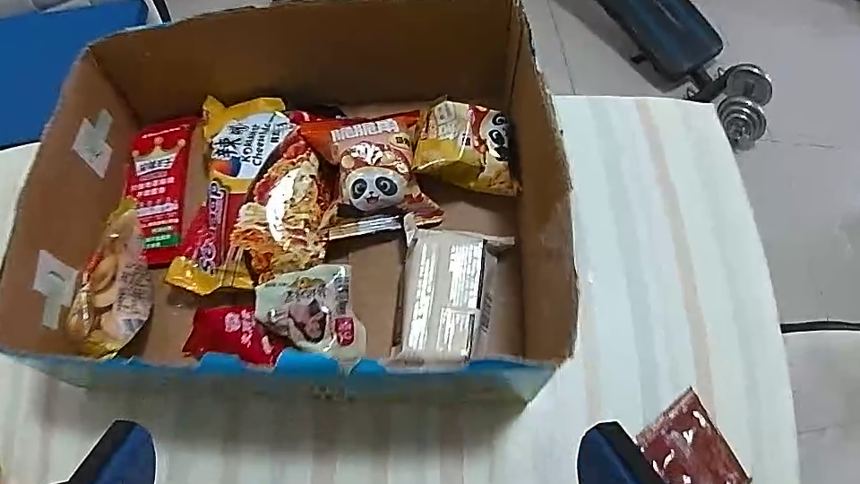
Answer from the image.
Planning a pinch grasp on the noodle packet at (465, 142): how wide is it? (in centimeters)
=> about 7 centimeters
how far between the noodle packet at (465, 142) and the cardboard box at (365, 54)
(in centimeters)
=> about 11 centimeters
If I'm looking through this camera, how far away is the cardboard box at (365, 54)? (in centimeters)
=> about 41 centimeters
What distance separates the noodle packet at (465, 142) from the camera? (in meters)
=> about 0.37 meters
